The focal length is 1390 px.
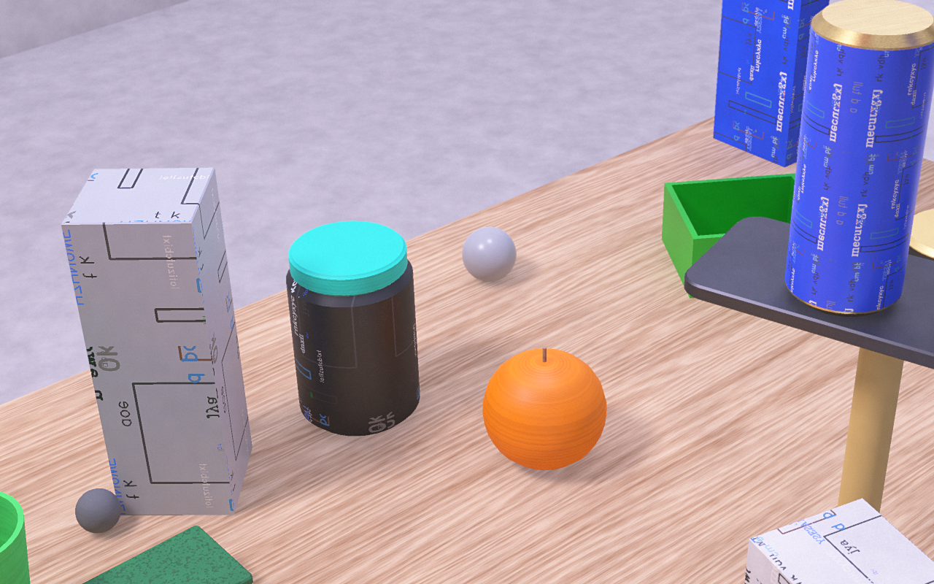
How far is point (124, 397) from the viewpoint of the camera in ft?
2.672

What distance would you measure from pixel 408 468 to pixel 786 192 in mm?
425

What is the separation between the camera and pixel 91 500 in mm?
834

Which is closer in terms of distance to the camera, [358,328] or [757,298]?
[757,298]

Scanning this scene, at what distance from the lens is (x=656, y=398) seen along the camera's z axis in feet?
3.123

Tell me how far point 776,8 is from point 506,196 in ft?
5.339

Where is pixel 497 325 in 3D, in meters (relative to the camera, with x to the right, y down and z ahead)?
(0.023, 0.025, 1.038)

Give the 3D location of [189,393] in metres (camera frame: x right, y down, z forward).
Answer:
(-0.162, 0.059, 0.811)

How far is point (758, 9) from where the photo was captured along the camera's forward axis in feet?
3.974

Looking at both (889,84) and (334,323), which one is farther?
(334,323)

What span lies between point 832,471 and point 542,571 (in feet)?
0.678

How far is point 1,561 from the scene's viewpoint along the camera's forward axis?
70.6 cm

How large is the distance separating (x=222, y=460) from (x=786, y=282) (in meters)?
0.366

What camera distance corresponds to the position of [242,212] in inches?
109.58

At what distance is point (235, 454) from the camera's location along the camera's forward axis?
0.862m

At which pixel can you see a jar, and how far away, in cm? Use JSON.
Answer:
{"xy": [353, 327], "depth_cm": 87.4}

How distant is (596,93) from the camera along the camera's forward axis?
3254 millimetres

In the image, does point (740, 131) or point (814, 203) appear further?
point (740, 131)
